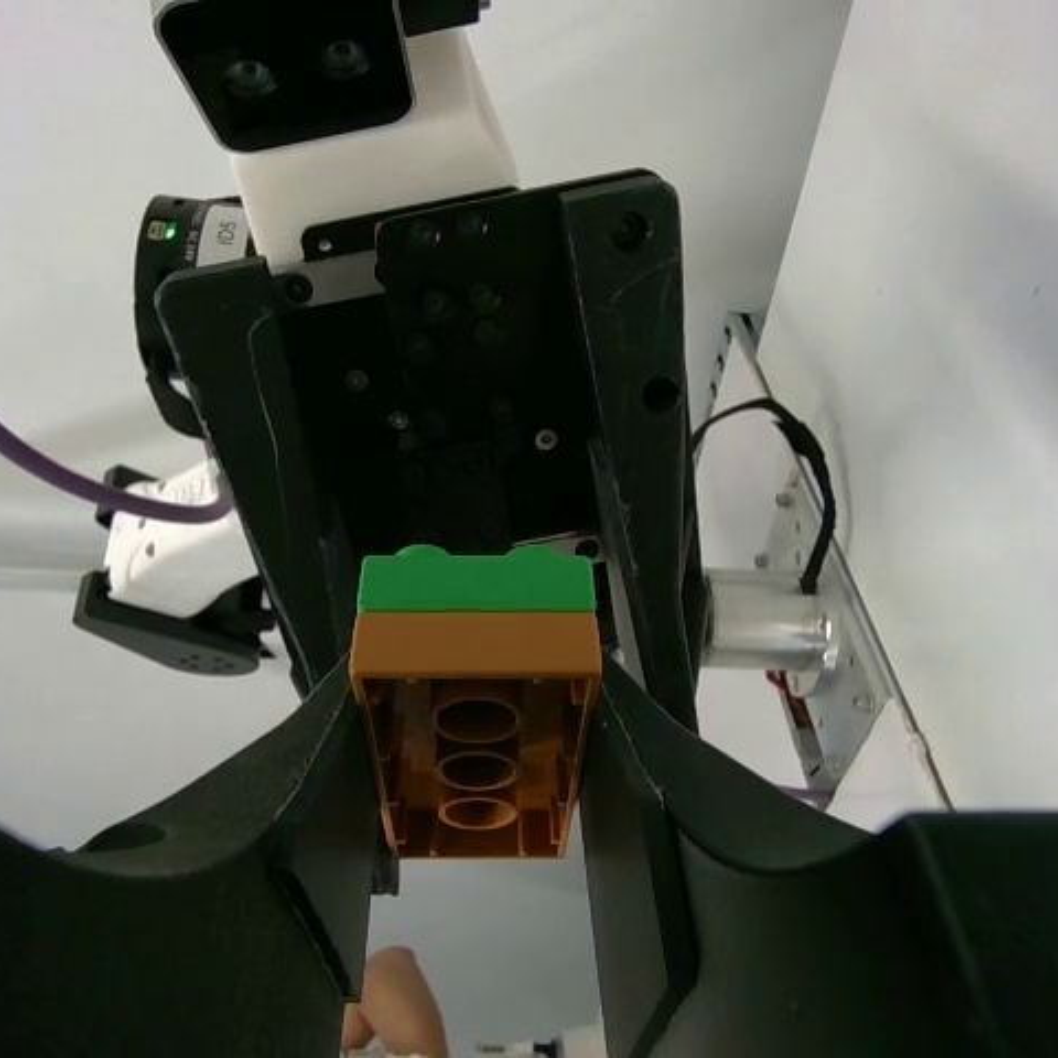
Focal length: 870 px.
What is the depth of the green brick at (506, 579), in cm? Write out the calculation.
Physical size: about 3.1 cm
Endpoints: (362, 579), (591, 579)
Size in the image = 591 - 362 = 229 px
Depth = focal length * physical size / size in the image = 870 * 3.1 / 229 = 11.8 cm
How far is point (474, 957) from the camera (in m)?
1.658
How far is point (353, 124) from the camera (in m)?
0.174
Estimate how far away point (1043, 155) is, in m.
0.363
